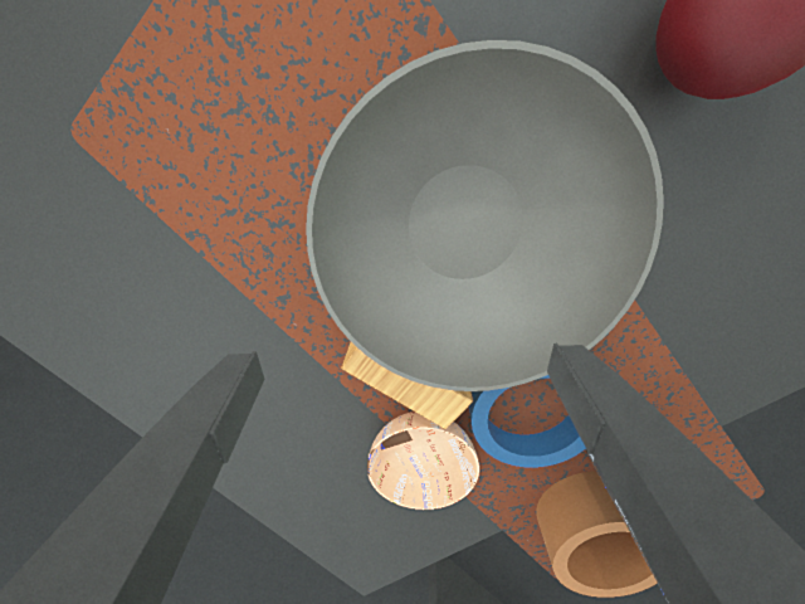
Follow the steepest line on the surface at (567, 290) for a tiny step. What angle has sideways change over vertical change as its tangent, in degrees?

41°.

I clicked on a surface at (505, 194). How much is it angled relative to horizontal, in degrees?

0°.

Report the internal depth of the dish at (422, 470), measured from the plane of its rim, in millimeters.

26mm.

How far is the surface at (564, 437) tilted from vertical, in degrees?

0°.

